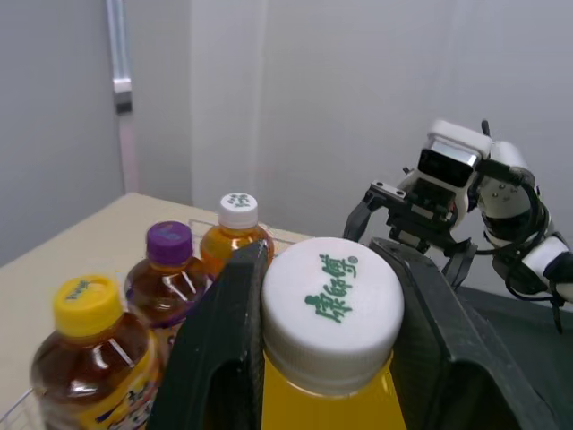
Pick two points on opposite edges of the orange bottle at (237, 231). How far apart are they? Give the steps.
True span ≈ 5.0 cm
Endpoints: (202, 241), (259, 226)
Apparent span = √((259 − 202)² + (241 − 226)²) = 59 px
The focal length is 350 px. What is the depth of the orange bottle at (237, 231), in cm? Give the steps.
Distance from the camera = focal length × true span / apparent span = 350 × 5.0 / 59 = 29.7 cm
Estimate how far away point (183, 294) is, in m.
0.25
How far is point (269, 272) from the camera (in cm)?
8.0
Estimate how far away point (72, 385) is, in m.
0.18
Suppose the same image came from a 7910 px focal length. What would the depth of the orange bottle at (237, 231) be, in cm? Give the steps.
Distance from the camera = focal length × true span / apparent span = 7910 × 5.0 / 59 = 670.3 cm
